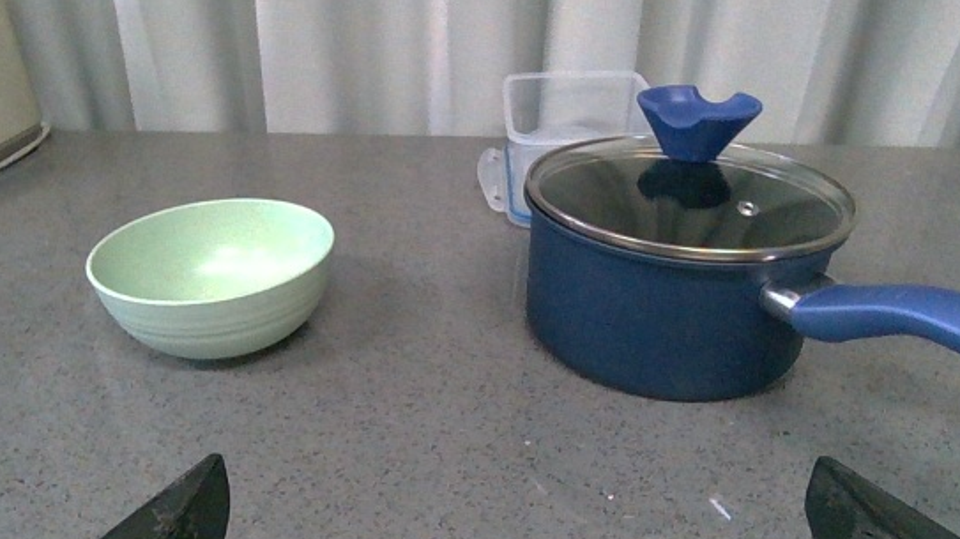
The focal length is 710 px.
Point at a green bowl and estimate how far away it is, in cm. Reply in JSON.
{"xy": [207, 280], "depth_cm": 44.8}
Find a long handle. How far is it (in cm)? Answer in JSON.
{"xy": [828, 311], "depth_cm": 29.7}
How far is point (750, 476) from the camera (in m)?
0.319
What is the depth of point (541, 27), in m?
0.735
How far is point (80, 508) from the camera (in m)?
0.304
